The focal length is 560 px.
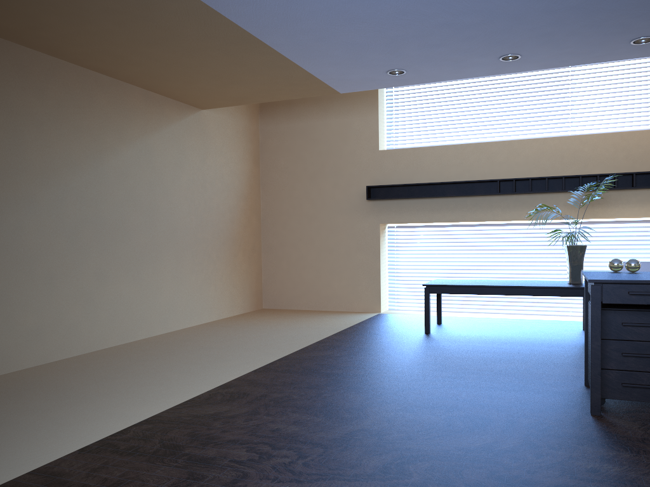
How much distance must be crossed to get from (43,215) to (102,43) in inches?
68.3

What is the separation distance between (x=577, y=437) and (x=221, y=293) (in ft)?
19.7

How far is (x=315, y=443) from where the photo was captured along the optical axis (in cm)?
324

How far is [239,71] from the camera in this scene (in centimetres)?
618

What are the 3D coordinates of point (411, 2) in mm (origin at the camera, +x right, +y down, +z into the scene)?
(675, -2013, 4418)

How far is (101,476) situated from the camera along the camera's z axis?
283cm

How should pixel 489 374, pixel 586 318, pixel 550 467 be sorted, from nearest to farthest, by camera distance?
1. pixel 550 467
2. pixel 586 318
3. pixel 489 374

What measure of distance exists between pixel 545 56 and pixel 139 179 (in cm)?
474

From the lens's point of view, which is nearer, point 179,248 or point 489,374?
point 489,374

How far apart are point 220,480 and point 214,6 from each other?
3.53m

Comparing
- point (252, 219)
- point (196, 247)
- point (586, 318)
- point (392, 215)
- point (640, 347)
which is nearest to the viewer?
point (640, 347)

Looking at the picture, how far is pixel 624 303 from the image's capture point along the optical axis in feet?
11.7

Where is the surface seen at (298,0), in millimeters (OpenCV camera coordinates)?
(-204, -1997, 4361)

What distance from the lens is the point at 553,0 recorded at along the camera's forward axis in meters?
4.43

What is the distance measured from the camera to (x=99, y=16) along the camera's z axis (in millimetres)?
4611

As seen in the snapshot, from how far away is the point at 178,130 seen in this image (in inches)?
293

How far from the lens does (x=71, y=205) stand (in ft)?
19.0

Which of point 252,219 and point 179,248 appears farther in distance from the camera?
point 252,219

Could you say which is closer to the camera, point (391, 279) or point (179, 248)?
point (179, 248)

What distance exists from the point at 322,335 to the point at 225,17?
3734 mm

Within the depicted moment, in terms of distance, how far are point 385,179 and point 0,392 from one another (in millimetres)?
5978

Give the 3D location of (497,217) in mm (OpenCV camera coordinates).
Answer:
(2486, -585, 8116)

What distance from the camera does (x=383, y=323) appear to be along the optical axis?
25.5 feet
